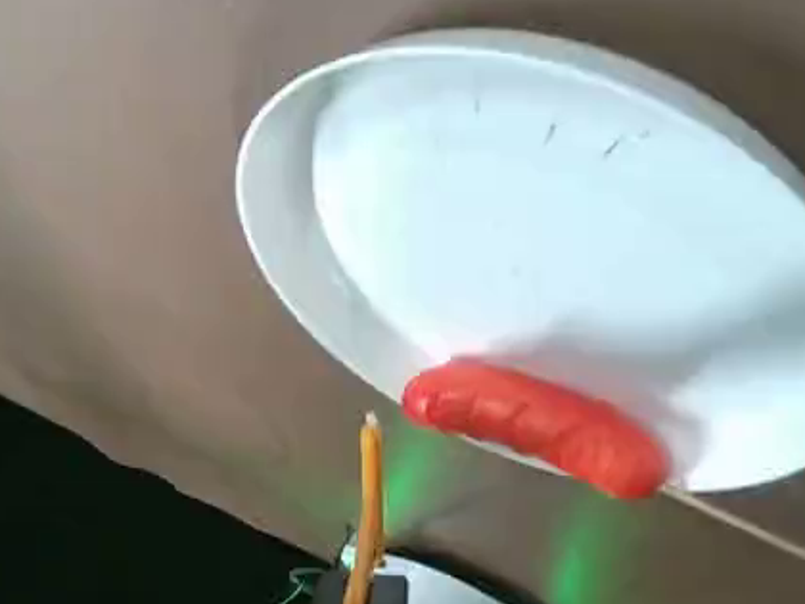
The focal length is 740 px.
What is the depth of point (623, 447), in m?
0.246
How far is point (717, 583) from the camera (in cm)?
35.1
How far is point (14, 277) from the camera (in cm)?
44.3
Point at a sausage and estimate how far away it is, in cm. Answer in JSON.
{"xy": [516, 411], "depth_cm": 25.7}
